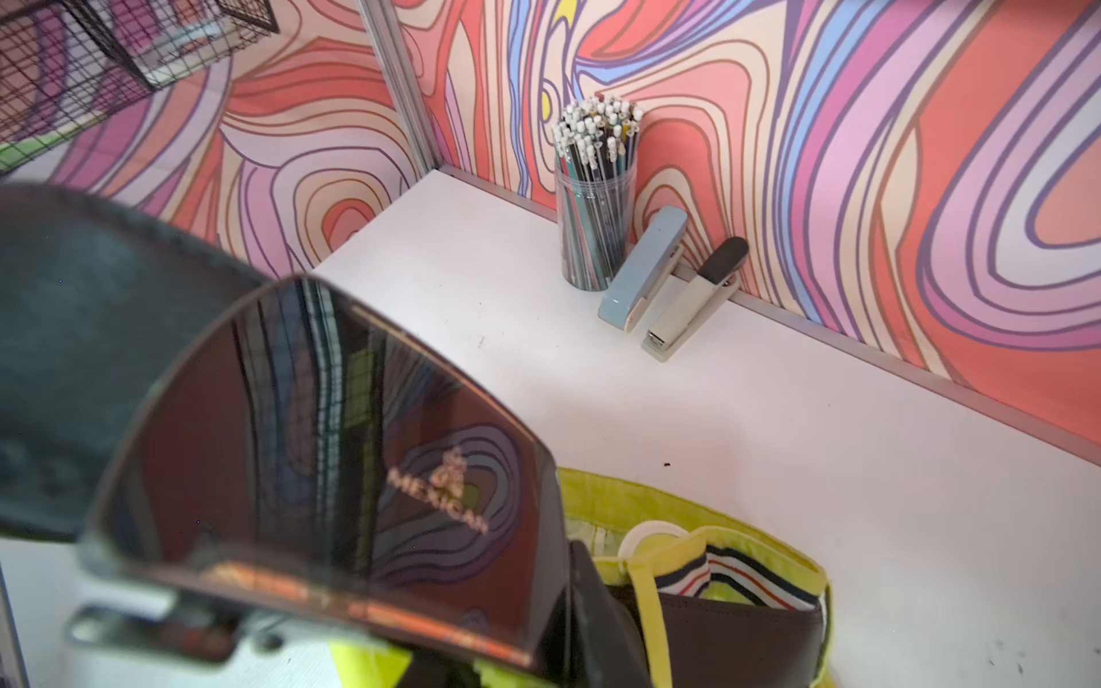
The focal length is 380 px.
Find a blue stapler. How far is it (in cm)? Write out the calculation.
Position in the image: (646, 268)
Endpoints: (611, 324), (683, 210)
Apparent size = √((683 − 611)² + (324 − 210)²) = 135 px
Real size ≈ 15.6 cm
Depth = focal length × real size / apparent size = 380 × 15.6 / 135 = 43.9 cm
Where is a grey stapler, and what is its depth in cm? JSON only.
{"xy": [694, 303], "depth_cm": 42.2}
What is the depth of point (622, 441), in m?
0.396
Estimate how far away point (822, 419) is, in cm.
38.3
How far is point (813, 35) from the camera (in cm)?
30.5
